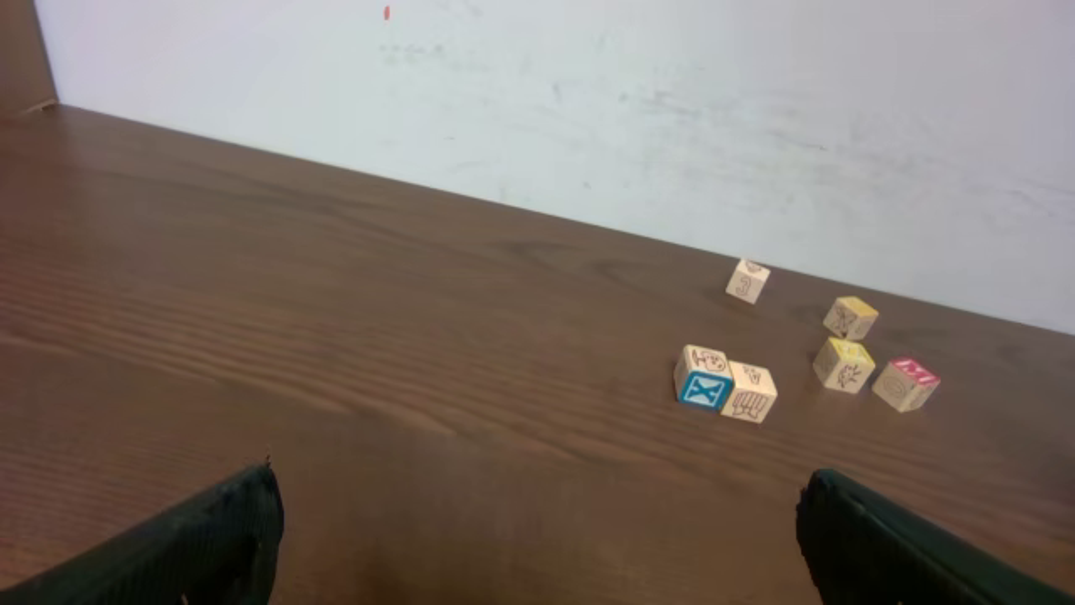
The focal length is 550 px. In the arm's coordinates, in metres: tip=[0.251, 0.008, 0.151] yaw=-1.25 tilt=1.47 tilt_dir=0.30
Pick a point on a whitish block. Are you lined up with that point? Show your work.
Whitish block: at (751, 397)
Spot straight below the gripper: below the picture
Offset right in the picture ≈ 0.179 m
Offset up in the picture ≈ 0.220 m
Picture right, in the arm's axes = (cos(yaw), sin(yaw)) = (cos(-1.25), sin(-1.25)) = (0.315, -0.949)
Picture up, in the arm's axes = (-sin(yaw), cos(yaw)) = (0.949, 0.315)
Move = offset right × picture right + offset up × picture up = 0.179 × (0.315, -0.949) + 0.220 × (0.949, 0.315) = (0.265, -0.101) m
New position = tip + move = (0.251, 0.008) + (0.265, -0.101) = (0.516, -0.093) m
Distance to move = √(0.265² + (-0.101)²) = 0.284 m
Lined up (within 0.02 m)? 0.284 ≥ 0.02, so no
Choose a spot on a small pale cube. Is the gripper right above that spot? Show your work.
Small pale cube: at (702, 375)
Spot straight below the gripper: below the picture
Offset right in the picture ≈ 0.145 m
Offset up in the picture ≈ 0.229 m
Picture right, in the arm's axes = (cos(yaw), sin(yaw)) = (cos(-1.25), sin(-1.25)) = (0.315, -0.949)
Picture up, in the arm's axes = (-sin(yaw), cos(yaw)) = (0.949, 0.315)
Move = offset right × picture right + offset up × picture up = 0.145 × (0.315, -0.949) + 0.229 × (0.949, 0.315) = (0.263, -0.065) m
New position = tip + move = (0.251, 0.008) + (0.263, -0.065) = (0.514, -0.057) m
Distance to move = √(0.263² + (-0.065)²) = 0.271 m
Lined up (within 0.02 m)? 0.271 ≥ 0.02, so no
